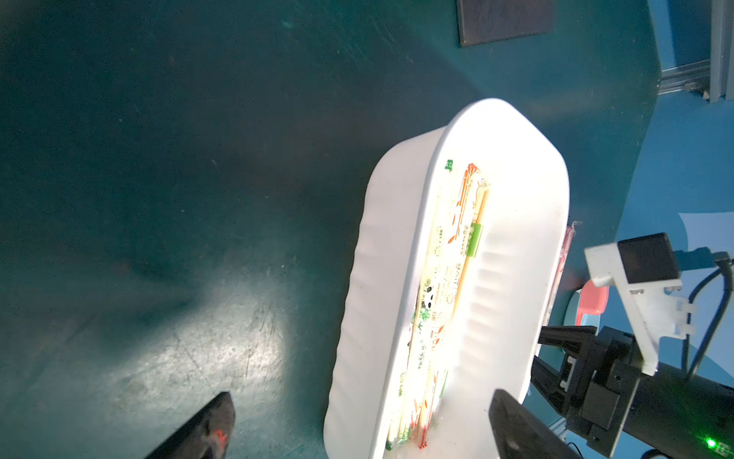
What distance along the pointing axis separates the jaws from the shallow white plastic tray at pixel <495, 139> in cm? Leave out the unit.
=> 11.0
vertical distance from gripper axis to the shallow white plastic tray at pixel <495, 139> (gripper frame) in cm? Leave out the unit. Positive means up.
=> 6.8
Give the horizontal offset in the image from the fingertips to the shallow white plastic tray at pixel <495, 139>. Use cm. Leave out the unit. Count right as positive.
=> 8.4
